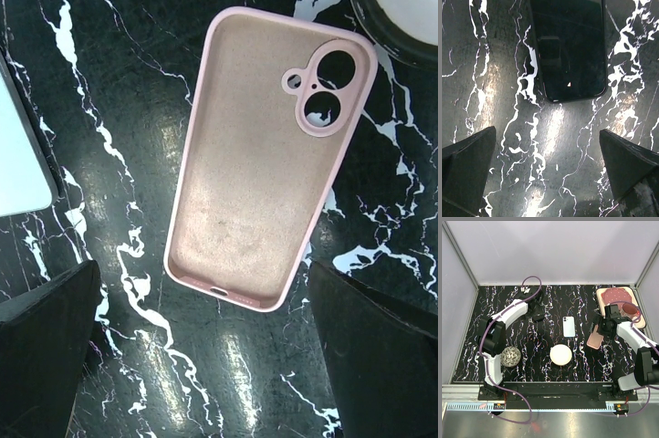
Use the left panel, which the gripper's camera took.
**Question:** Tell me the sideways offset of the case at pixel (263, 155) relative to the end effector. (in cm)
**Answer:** Right by 3 cm.

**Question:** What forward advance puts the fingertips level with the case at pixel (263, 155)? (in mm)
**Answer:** 63 mm.

